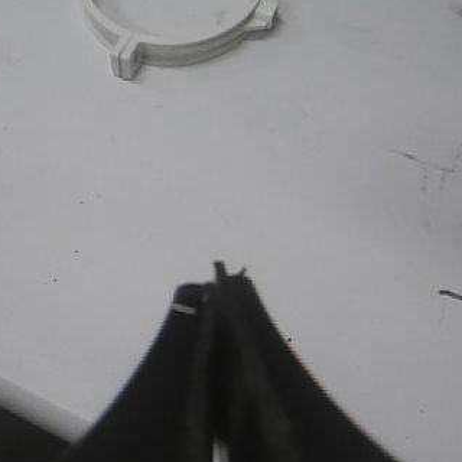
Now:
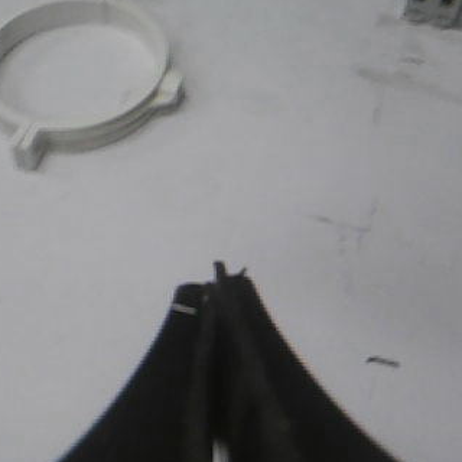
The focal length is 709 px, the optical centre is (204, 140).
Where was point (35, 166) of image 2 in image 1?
[133, 77]
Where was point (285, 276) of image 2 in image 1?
[365, 206]
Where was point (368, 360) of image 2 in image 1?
[440, 292]
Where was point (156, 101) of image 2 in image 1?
[251, 25]
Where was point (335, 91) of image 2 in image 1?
[431, 30]
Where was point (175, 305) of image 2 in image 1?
on the gripper
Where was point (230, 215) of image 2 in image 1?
[316, 143]
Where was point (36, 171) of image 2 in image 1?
[134, 81]
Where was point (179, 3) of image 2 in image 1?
out of view
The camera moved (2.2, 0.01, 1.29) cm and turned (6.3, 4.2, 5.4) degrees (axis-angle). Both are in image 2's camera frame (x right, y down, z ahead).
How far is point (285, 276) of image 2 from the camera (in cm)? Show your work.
Same point in image 1: (365, 206)
Lens distortion: small
Without the rotation = (365, 206) rotated by (-6.3, -4.2, -5.4) degrees = (322, 271)
Disparity in x = 322 − 285 = 37 px
Pixels from centre = 322 − 204 = 118 px
Depth = (focal length × move right − pixels from centre × move ahead) / disparity = (709 × 2.2 − 118 × 1.29) / 37 = (1559.8 − 152.22) / 37 = 1407.58 / 37 = 38.0 cm
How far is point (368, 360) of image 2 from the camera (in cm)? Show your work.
Same point in image 1: (440, 292)
Lens distortion: small
Without the rotation = (440, 292) rotated by (-6.3, -4.2, -5.4) degrees = (406, 350)
Disparity in x = 406 − 368 = 38 px
Pixels from centre = 406 − 204 = 202 px
Depth = (focal length × move right − pixels from centre × move ahead) / disparity = (709 × 2.2 − 202 × 1.29) / 38 = (1559.8 − 260.58) / 38 = 1299.22 / 38 = 34.2 cm
